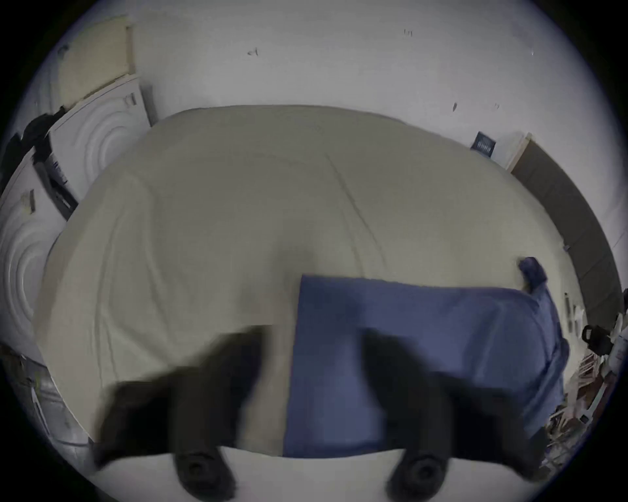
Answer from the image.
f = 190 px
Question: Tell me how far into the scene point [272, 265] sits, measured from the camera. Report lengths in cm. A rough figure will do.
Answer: 20

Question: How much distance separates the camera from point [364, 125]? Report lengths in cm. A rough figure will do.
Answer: 51

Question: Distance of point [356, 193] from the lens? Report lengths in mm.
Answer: 279

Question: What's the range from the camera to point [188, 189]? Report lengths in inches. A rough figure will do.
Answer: 10

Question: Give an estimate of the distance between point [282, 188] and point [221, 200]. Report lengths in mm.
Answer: 96

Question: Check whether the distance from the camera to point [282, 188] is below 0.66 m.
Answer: yes

